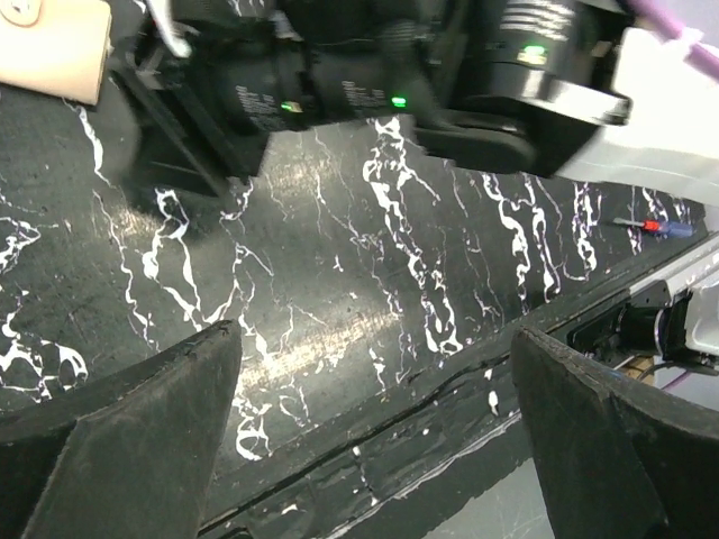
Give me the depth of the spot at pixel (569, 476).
10.2cm.
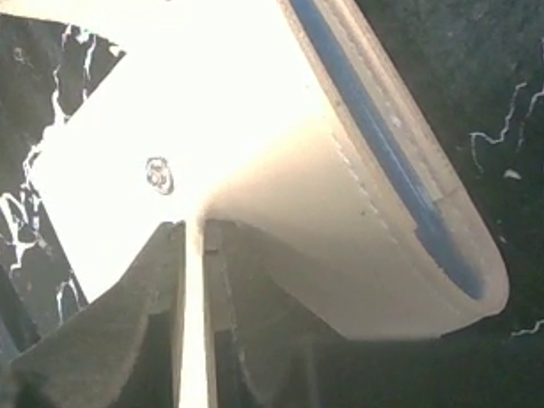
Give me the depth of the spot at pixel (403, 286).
12.6cm.
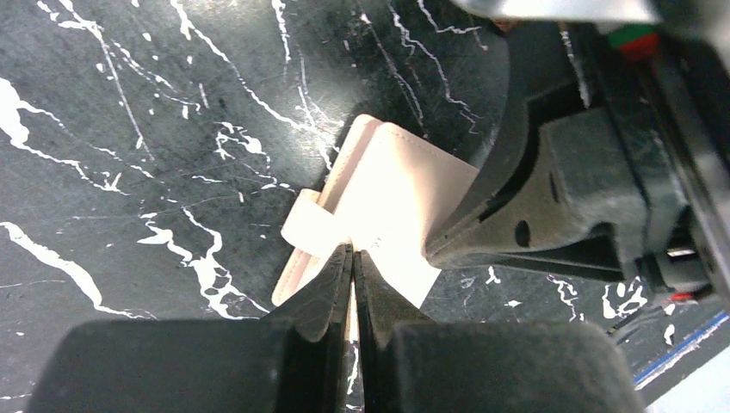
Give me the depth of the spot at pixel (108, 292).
16.2cm.
